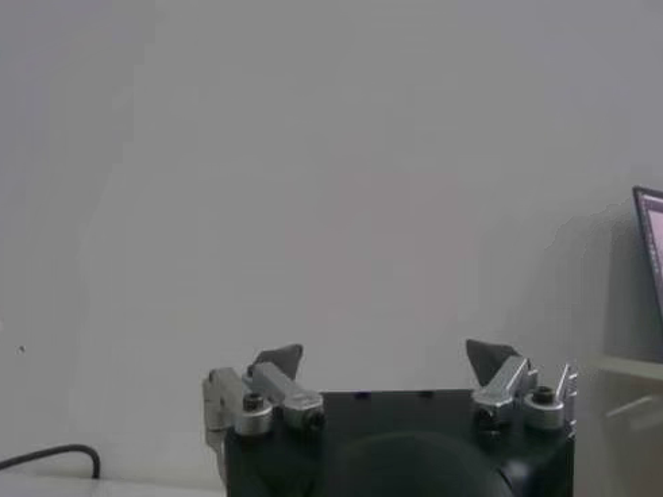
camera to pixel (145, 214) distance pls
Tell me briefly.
The depth of pixel (145, 214) is 58.7 cm.
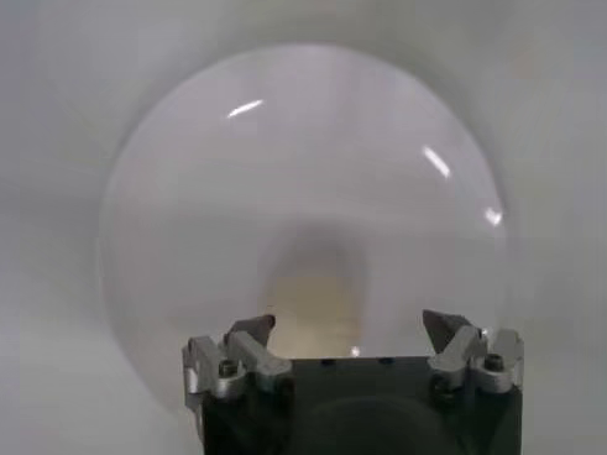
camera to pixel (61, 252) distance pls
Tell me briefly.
The depth of pixel (61, 252) is 33.1 cm.
